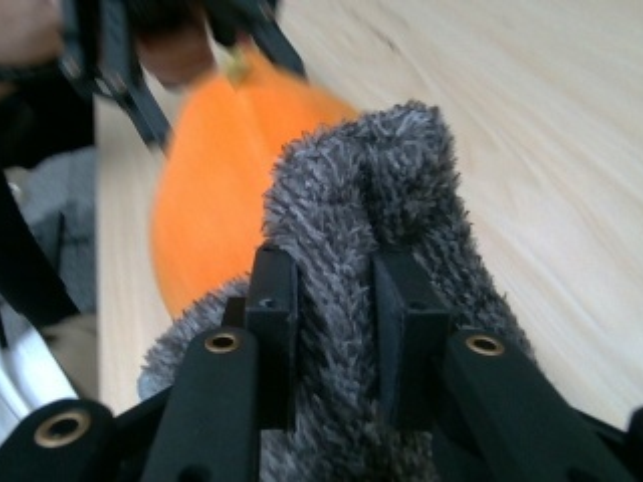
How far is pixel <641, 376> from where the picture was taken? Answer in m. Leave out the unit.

0.179

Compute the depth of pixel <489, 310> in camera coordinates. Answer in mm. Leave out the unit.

93

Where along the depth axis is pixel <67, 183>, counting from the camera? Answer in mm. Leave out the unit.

1509

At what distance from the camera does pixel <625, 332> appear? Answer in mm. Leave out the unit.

190

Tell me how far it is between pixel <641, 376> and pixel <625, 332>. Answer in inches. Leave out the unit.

0.7

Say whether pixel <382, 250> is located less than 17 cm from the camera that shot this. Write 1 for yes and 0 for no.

1

